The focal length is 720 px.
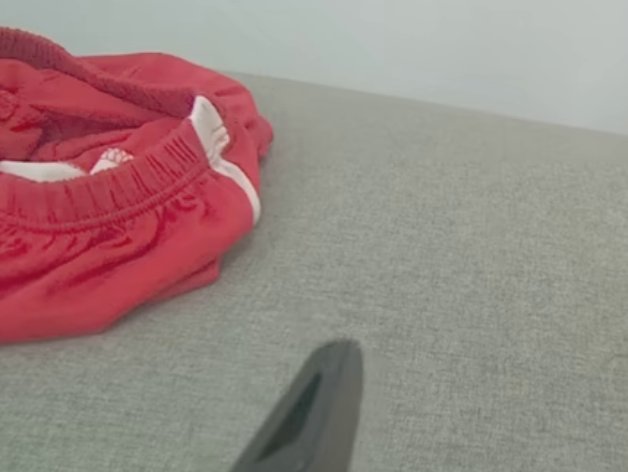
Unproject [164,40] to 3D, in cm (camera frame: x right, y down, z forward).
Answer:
(-12.0, -16.2, 66.0)

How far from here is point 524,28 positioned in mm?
576

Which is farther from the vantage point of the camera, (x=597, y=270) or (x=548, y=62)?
(x=548, y=62)

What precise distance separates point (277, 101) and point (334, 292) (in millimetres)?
188

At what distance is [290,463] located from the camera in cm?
8.1

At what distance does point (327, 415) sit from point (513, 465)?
0.126 meters

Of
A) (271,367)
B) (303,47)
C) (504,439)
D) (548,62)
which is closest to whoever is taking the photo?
(504,439)

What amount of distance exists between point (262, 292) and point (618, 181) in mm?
197

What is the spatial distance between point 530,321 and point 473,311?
0.069 feet

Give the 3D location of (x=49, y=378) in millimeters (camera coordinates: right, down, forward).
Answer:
(-80, 44, 233)

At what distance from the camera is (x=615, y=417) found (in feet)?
0.671

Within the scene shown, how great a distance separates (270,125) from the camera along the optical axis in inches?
14.07

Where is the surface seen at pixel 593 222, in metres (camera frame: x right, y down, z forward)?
(0.124, -0.008, 0.303)

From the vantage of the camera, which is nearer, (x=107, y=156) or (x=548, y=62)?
(x=107, y=156)

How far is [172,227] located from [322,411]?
0.188 meters

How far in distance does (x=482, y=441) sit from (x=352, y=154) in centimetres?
18.9

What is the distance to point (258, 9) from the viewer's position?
0.627 m

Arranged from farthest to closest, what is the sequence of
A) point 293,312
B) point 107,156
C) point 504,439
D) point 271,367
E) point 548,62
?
point 548,62
point 107,156
point 293,312
point 271,367
point 504,439

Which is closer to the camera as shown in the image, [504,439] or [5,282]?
[504,439]

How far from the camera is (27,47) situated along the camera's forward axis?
36.6cm

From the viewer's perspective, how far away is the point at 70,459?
0.680ft

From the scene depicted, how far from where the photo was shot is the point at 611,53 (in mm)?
564

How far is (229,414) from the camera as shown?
0.216 m
